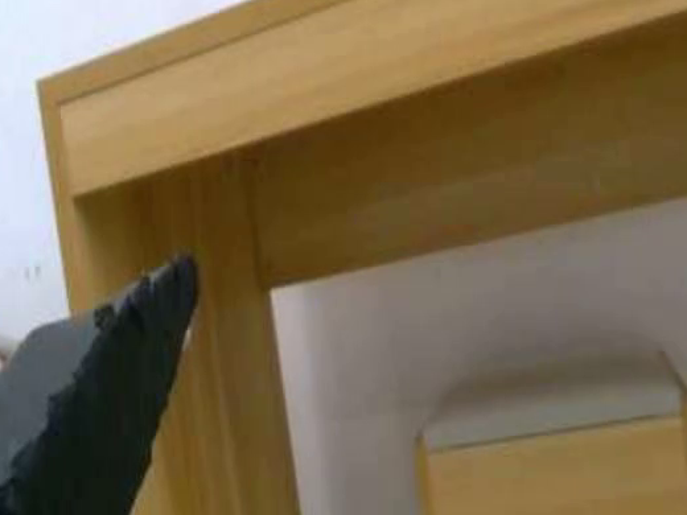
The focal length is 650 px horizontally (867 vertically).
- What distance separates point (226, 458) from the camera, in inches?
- 35.9 in
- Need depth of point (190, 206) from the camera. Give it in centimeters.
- 91.3 cm
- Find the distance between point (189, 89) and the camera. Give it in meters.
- 0.687 m
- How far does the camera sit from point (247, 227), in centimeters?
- 104.1 cm
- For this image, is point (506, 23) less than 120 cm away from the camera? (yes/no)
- yes
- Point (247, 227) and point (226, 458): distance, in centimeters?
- 27.8 cm
